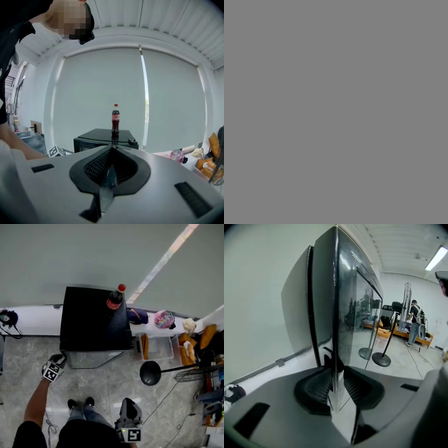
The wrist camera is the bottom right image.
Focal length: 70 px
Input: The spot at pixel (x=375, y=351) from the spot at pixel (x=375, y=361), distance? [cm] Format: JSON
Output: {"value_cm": 31.9}
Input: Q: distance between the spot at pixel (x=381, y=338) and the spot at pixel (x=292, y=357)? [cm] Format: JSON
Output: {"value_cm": 189.0}
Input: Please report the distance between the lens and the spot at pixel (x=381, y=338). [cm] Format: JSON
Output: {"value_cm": 150.4}
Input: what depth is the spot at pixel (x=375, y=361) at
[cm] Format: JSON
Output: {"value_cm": 109.1}
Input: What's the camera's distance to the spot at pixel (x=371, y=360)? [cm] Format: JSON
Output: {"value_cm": 114.8}
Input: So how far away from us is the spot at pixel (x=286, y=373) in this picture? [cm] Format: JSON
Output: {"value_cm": 52.3}
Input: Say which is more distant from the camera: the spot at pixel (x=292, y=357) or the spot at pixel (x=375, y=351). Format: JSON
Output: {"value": "spot at pixel (x=375, y=351)"}
